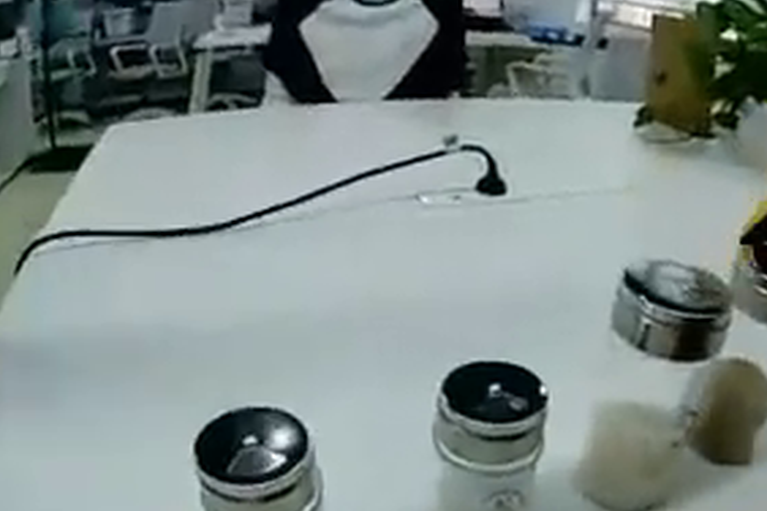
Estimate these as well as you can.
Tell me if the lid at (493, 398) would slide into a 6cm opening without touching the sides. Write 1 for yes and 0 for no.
1
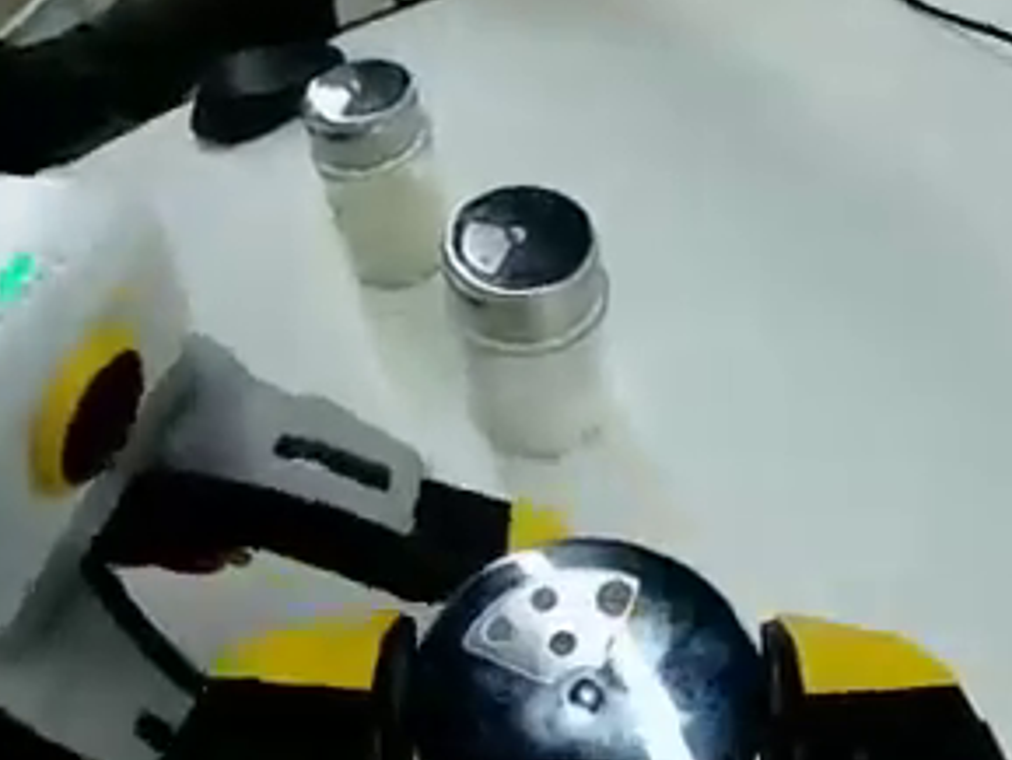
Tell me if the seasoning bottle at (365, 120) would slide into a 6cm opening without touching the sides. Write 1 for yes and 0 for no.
1
